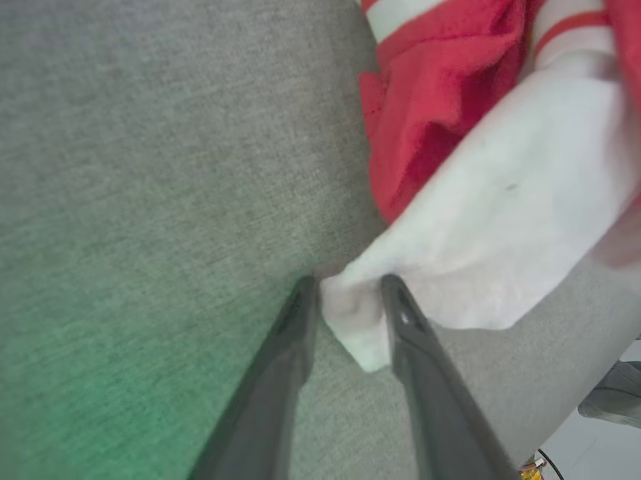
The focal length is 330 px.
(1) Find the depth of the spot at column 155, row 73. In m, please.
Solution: 0.081 m.
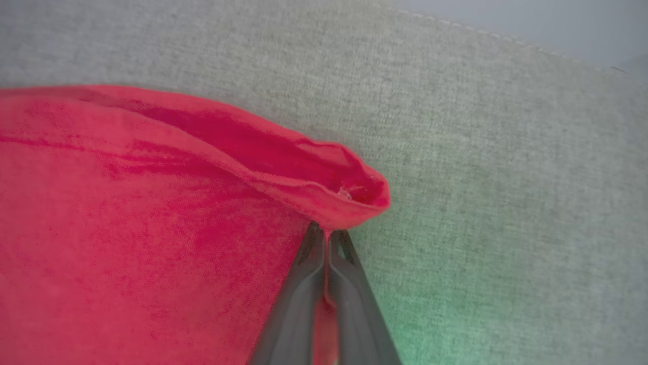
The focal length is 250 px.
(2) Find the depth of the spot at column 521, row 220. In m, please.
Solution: 0.109 m.
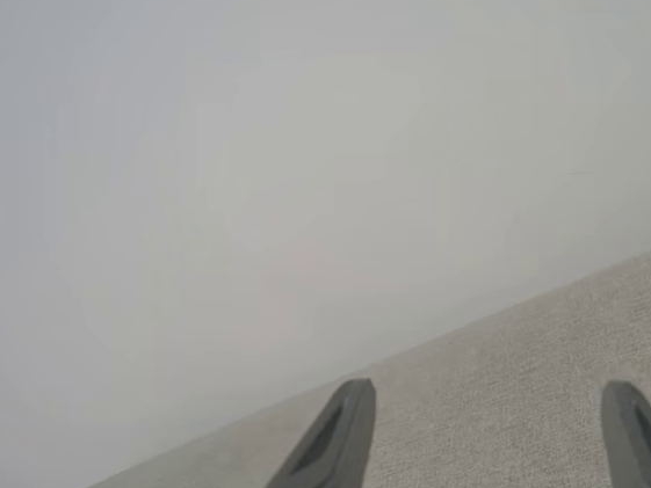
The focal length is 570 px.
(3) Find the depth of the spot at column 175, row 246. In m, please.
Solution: 0.663 m.
